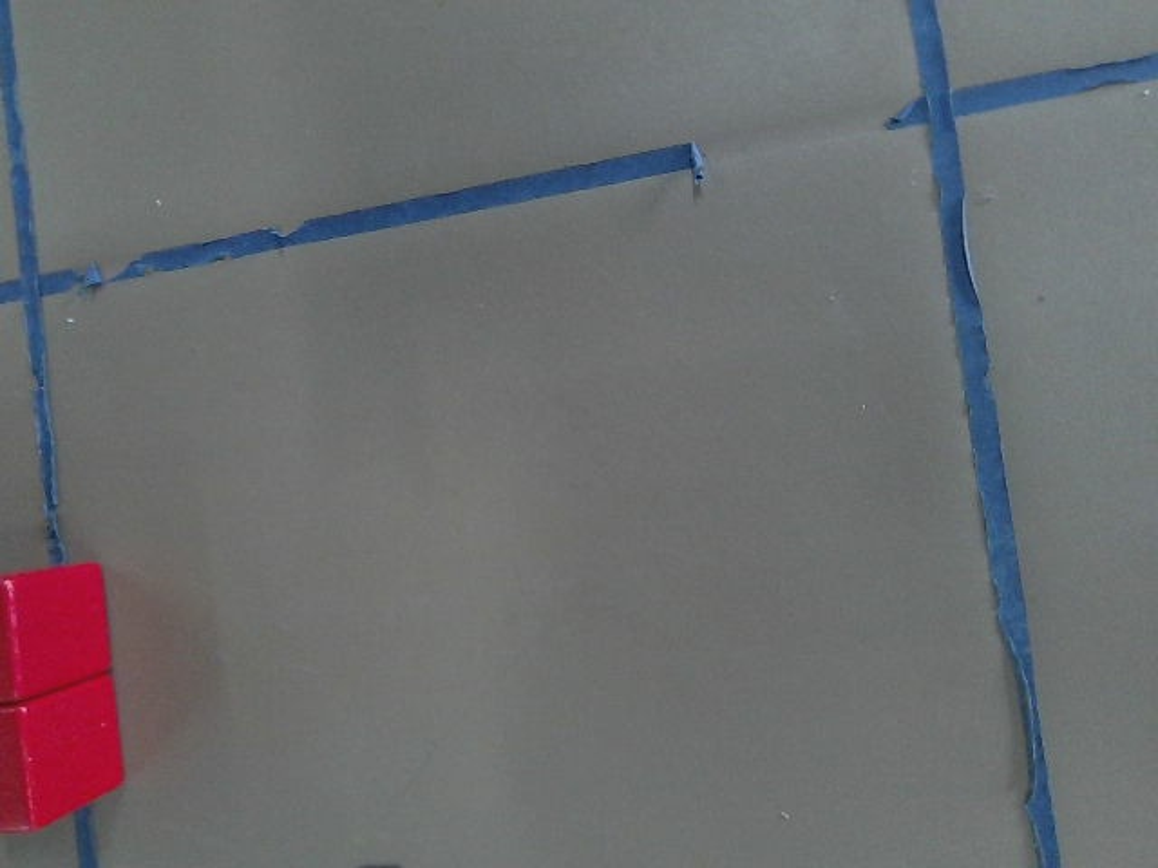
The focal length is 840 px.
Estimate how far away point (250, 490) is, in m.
0.362
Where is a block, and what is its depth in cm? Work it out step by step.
Location: (62, 760)
Endpoints: (61, 689), (61, 816)
Span in pixels = 816 - 689 = 127 px
Physical span ≈ 5.1 cm
Depth = focal length * physical span / span in pixels = 840 * 5.1 / 127 = 33.7 cm
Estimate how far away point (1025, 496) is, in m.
0.302
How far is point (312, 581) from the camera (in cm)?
35.6
